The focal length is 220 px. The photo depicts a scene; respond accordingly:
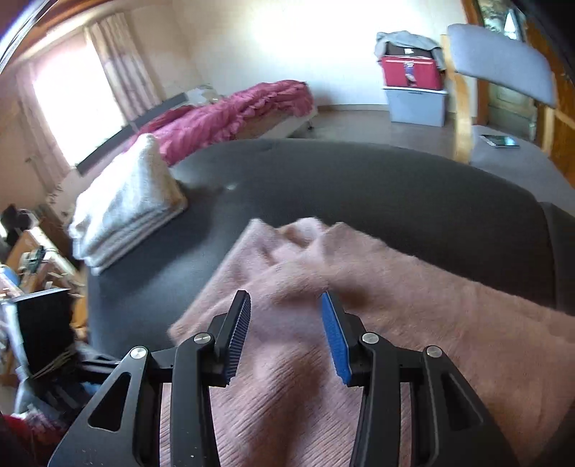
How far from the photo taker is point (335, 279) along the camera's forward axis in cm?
13.3

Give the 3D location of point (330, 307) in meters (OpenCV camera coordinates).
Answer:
(0.022, 0.031, 0.095)

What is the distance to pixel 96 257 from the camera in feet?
0.980

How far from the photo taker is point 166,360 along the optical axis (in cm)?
6.3

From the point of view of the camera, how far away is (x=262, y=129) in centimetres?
130.5

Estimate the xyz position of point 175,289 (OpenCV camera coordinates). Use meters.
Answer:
(-0.124, 0.060, 0.230)

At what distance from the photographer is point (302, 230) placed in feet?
0.634

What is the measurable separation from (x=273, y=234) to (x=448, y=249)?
0.165 metres

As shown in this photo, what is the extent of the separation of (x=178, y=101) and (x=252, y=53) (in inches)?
47.97

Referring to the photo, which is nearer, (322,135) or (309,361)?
(309,361)

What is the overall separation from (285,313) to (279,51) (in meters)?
2.846

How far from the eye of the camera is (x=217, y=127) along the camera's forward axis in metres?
1.062

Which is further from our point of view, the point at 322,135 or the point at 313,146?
the point at 322,135

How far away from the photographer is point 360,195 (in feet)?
0.801

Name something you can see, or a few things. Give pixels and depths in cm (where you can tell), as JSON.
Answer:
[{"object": "grey bin", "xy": [416, 104], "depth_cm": 136.9}, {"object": "folded white towel", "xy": [126, 208], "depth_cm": 30.7}, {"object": "table", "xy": [359, 180], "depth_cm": 26.6}, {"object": "red box", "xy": [411, 74], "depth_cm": 117.9}, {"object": "sweater", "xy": [323, 359]}]

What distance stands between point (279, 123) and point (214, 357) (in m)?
1.618

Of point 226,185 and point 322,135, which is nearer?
point 226,185

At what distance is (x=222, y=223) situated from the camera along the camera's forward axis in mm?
291
